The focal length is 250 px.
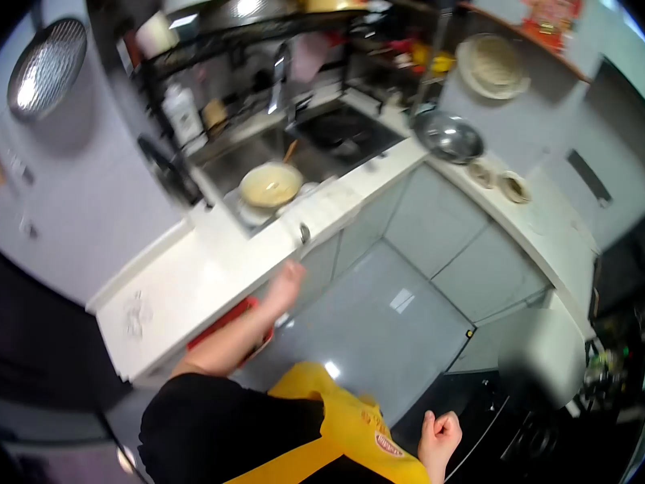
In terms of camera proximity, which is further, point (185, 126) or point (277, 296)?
point (185, 126)

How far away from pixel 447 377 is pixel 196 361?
1.29 metres

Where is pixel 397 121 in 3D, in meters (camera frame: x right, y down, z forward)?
(0.335, -0.544, 0.987)

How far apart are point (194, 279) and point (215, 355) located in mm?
352

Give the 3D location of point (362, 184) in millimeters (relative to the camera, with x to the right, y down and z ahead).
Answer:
(131, -188, 795)

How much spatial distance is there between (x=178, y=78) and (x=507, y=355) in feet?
5.00

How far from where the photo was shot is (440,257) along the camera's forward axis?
1.31m

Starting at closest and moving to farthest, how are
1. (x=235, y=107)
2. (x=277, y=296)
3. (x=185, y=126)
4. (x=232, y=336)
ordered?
1. (x=232, y=336)
2. (x=277, y=296)
3. (x=185, y=126)
4. (x=235, y=107)

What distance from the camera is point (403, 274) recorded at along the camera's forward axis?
151.6 cm

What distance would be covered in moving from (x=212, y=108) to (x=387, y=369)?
167.2 cm

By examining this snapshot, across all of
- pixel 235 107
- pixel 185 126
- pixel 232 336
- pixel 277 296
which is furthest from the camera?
pixel 235 107

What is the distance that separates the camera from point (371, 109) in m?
1.01

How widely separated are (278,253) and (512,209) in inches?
36.87

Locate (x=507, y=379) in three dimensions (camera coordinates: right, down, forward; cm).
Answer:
(72.7, 53.4, 65.6)

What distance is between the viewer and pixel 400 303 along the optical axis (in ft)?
4.87

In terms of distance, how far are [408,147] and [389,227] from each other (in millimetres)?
663

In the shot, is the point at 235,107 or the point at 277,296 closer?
the point at 277,296

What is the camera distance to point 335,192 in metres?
0.76

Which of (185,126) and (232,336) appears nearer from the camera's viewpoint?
(232,336)

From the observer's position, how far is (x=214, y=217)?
2.334ft

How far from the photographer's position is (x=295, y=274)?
50.5cm

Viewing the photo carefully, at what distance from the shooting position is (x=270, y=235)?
0.69 meters

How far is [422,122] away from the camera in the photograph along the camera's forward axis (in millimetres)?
948
